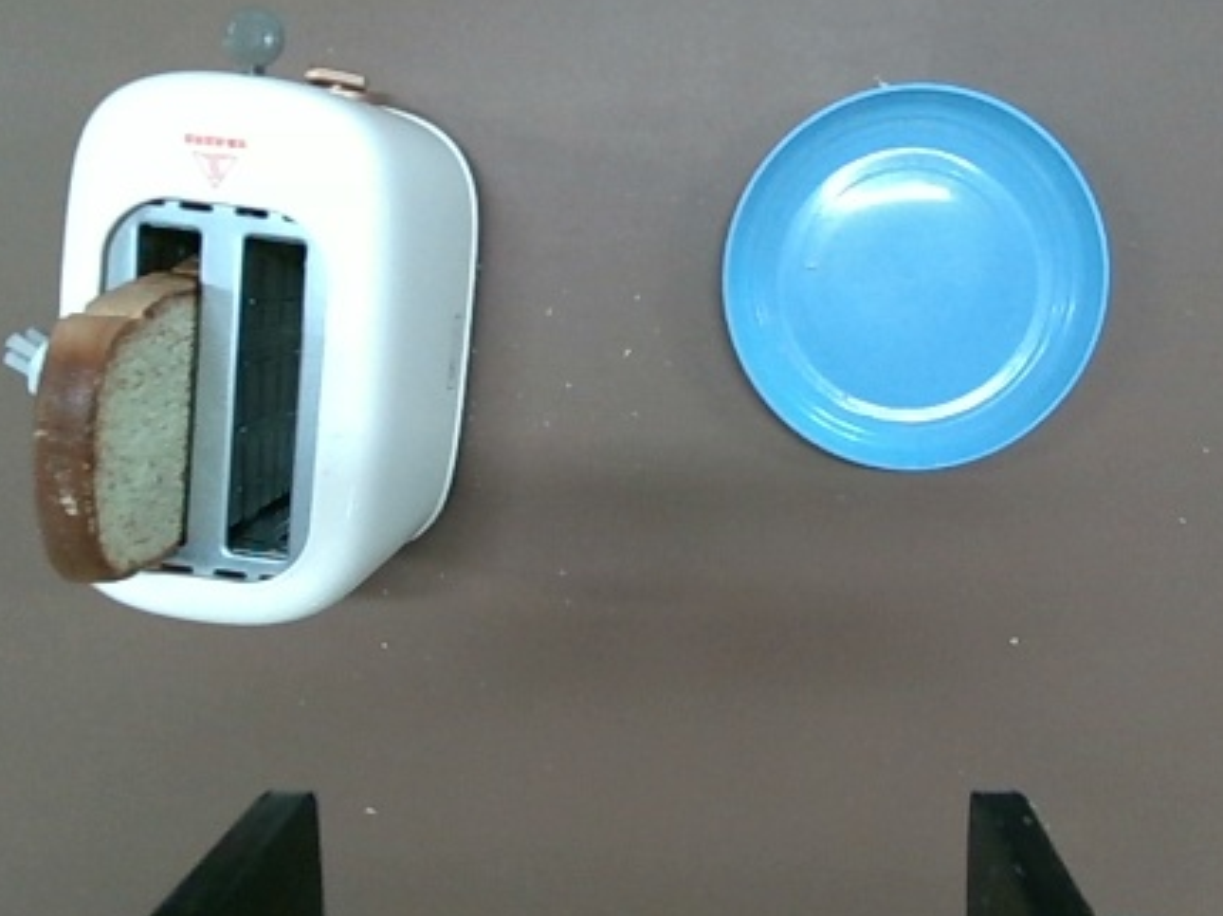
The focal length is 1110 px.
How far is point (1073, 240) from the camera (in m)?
0.570
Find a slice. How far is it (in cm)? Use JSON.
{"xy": [118, 385], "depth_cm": 37.8}
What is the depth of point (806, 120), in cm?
57.0
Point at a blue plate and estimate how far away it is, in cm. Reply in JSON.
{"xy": [914, 274], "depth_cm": 58.3}
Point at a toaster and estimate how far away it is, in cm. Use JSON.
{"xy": [319, 209], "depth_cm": 42.5}
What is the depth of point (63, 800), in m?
0.631
